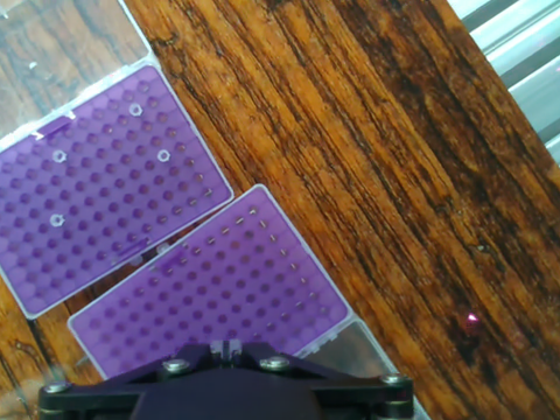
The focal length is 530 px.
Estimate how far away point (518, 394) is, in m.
0.31
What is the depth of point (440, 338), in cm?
31.1
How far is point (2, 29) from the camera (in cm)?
31.0
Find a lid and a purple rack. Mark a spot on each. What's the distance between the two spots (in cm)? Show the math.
Lid: pixel (8, 60), depth ≈ 31.0 cm
Purple rack: pixel (105, 182), depth ≈ 26.6 cm
Difference across the image ≈ 10.0 cm
Depth difference = 31.0 - 26.6 = 4.4 cm
Total distance = √(difference across the image² + depth difference²) = √(10.0² + 4.4²) = 10.9 cm
